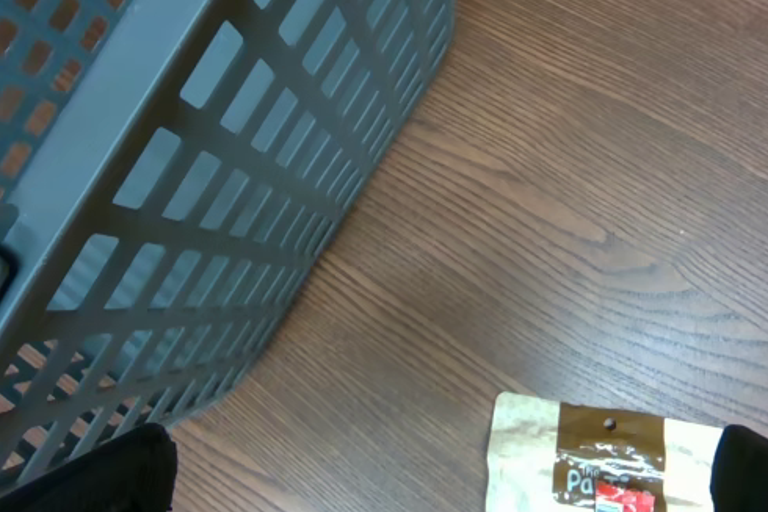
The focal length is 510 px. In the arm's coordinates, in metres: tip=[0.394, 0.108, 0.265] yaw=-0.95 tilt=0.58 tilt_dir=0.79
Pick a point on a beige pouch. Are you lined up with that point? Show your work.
Beige pouch: at (563, 447)
Where the gripper would land: (478, 362)
Gap right in the image: about 0.057 m
Gap up in the image: about -0.054 m
Image right, in the arm's axes = (cos(yaw), sin(yaw)) = (cos(-0.95), sin(-0.95)) = (0.582, -0.813)
Image up, in the arm's axes = (-sin(yaw), cos(yaw)) = (0.813, 0.582)
Move = gap right * image right + gap up * image up = 0.057 * (0.582, -0.813) + (-0.054) * (0.813, 0.582) = (-0.011, -0.078) m
New position = tip + move = (0.394, 0.108) + (-0.011, -0.078) = (0.383, 0.030) m
Distance to move = sqrt((-0.011)^2 + (-0.078)^2) = 0.079 m
Lined up (within 0.02 m)? 0.079 >= 0.02, so no
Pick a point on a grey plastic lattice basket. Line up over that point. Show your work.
Grey plastic lattice basket: at (201, 132)
Where the gripper would land: (478, 362)
Gap right in the image: about -0.081 m
Gap up in the image: about 0.085 m
Image right, in the arm's axes = (cos(yaw), sin(yaw)) = (cos(-0.95), sin(-0.95)) = (0.582, -0.813)
Image up, in the arm's axes = (-sin(yaw), cos(yaw)) = (0.813, 0.582)
Move = gap right * image right + gap up * image up = -0.081 * (0.582, -0.813) + 0.085 * (0.813, 0.582) = (0.022, 0.115) m
New position = tip + move = (0.394, 0.108) + (0.022, 0.115) = (0.416, 0.223) m
Distance to move = sqrt(0.022^2 + 0.115^2) = 0.117 m
Lined up already (within 0.02 m)? 0.117 >= 0.02, so no
